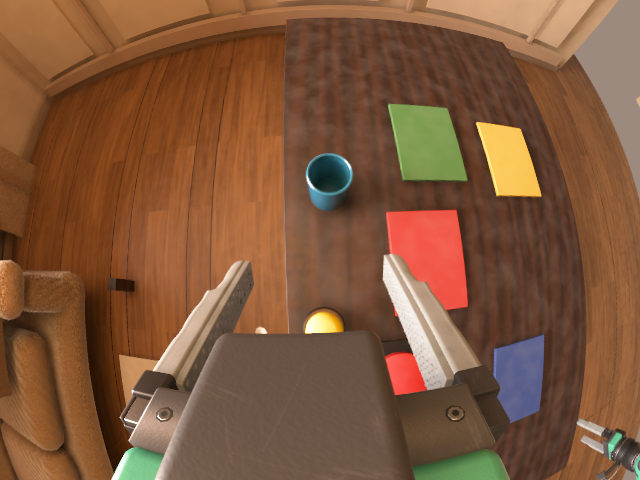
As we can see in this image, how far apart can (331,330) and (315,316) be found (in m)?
0.032

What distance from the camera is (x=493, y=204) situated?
1.583 feet

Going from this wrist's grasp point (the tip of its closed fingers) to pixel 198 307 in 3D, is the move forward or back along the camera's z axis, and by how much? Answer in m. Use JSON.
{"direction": "back", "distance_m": 0.053}

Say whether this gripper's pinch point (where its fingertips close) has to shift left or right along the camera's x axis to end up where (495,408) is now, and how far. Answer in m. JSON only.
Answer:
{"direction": "right", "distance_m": 0.050}

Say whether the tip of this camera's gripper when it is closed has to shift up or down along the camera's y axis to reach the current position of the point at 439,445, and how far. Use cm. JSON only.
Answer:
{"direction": "down", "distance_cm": 2.3}

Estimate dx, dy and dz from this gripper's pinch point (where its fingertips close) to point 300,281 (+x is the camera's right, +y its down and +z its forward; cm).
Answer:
(-3.1, 5.0, 28.6)

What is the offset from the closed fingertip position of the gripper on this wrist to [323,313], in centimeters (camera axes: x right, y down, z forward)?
(0.7, 8.9, 22.7)

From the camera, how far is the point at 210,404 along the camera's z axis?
3.2 cm

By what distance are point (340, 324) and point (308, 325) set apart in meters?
0.047

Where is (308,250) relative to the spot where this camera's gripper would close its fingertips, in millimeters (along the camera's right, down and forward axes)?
(-18, -1, 297)

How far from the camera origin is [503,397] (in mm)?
396

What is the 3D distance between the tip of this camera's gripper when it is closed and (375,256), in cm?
31.0

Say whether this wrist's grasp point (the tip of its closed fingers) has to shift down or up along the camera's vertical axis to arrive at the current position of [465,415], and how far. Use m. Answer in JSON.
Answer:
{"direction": "down", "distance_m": 0.020}

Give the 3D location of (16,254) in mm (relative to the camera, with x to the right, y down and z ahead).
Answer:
(-2446, 117, 1242)

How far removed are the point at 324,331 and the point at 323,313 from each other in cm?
2.8

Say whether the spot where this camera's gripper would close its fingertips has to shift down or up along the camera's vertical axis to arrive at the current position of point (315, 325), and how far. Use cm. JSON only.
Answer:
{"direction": "down", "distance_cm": 10.4}

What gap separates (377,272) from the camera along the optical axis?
0.457 metres

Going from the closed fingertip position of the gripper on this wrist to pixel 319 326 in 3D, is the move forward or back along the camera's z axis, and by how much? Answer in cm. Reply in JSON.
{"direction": "forward", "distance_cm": 21.3}

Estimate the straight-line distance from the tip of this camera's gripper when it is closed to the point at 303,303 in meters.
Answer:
0.293

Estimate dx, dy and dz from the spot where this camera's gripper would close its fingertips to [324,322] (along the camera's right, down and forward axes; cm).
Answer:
(0.8, 9.9, 21.4)
